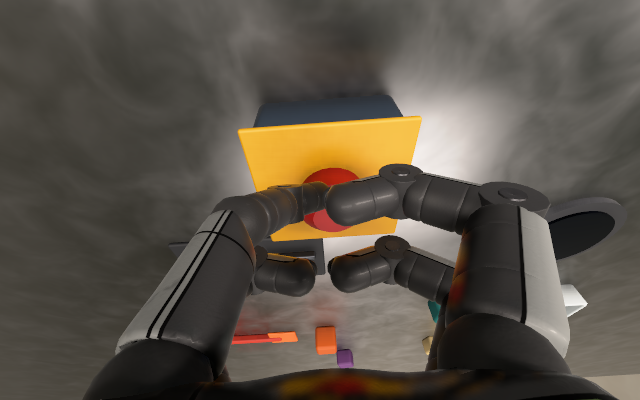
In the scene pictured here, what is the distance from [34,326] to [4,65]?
52.0 centimetres

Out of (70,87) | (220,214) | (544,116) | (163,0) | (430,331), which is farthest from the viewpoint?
(430,331)

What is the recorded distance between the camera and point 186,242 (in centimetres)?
29.0

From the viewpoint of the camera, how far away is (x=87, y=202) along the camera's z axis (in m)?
0.244

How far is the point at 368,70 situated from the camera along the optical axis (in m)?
0.171

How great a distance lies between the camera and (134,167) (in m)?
0.218

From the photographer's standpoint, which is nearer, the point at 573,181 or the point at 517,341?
the point at 517,341

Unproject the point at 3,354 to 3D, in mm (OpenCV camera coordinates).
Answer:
(-683, 333, 542)

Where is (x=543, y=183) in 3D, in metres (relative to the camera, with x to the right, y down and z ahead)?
(0.223, -0.016, 0.251)

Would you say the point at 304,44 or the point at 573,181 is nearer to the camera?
the point at 304,44

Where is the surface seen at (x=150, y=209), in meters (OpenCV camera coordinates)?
(-0.172, 0.010, 0.255)

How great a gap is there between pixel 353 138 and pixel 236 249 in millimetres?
108

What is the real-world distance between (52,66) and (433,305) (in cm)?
50.3

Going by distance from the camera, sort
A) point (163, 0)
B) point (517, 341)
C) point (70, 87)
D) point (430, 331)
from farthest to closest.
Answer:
point (430, 331)
point (70, 87)
point (163, 0)
point (517, 341)

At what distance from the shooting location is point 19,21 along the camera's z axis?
145 mm

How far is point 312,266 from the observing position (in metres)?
0.112

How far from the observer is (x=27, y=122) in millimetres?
186

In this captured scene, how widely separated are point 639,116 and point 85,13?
399 mm

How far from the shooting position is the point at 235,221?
7.2cm

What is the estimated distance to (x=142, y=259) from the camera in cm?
31.5

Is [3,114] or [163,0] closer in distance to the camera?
[163,0]

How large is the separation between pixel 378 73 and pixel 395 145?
0.056 m

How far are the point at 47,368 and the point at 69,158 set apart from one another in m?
0.778
